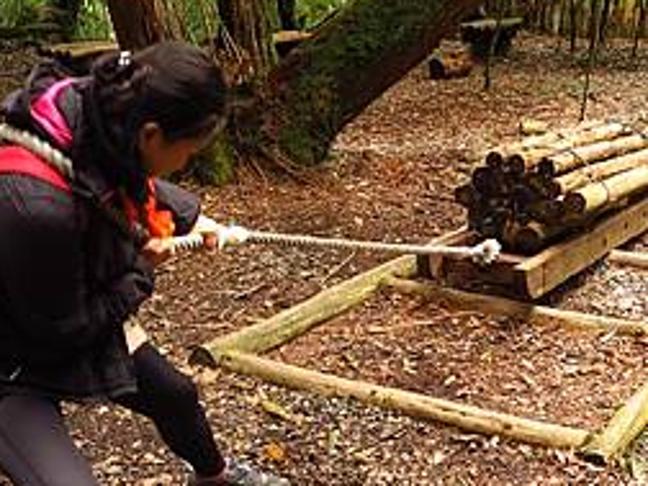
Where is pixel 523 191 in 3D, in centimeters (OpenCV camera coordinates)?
(103, -27, 526)

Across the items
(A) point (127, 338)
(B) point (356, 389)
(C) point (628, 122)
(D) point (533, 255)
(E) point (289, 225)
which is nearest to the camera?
(A) point (127, 338)

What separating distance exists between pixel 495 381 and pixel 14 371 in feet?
7.77

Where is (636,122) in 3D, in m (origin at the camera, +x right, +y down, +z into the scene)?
(2.99, -1.15, 9.69)

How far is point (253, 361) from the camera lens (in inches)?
176

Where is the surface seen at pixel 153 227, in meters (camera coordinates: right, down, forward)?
(-0.48, -0.04, 2.91)

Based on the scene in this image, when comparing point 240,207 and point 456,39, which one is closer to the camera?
point 240,207

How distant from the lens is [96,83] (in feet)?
8.05

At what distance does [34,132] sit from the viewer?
2.43 metres

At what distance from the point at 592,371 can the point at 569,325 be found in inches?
20.5

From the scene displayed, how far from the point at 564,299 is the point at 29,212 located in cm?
359

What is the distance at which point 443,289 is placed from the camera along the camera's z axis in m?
5.28

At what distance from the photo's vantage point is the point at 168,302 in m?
5.46

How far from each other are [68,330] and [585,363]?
2.71 metres

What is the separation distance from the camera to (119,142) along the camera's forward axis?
241 centimetres

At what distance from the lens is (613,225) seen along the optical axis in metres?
5.70

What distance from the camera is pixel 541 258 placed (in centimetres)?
510

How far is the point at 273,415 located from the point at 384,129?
6273 mm

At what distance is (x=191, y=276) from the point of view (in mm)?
5812

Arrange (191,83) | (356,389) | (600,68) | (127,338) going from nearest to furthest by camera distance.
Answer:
(191,83) < (127,338) < (356,389) < (600,68)

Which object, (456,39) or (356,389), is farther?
(456,39)

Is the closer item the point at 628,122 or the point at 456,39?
the point at 628,122

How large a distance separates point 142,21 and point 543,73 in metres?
7.62
